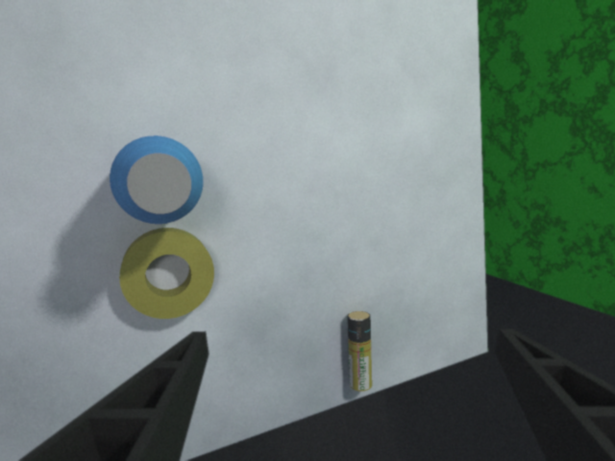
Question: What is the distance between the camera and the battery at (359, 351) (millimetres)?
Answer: Approximately 373 millimeters.

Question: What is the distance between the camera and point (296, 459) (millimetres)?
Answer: Approximately 1359 millimeters.

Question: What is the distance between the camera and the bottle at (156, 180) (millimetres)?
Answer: Approximately 206 millimeters.

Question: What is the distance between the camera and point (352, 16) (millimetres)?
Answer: Approximately 342 millimeters.

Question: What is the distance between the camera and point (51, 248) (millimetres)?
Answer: Approximately 291 millimeters.

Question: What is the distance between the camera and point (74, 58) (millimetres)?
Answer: Approximately 278 millimeters.

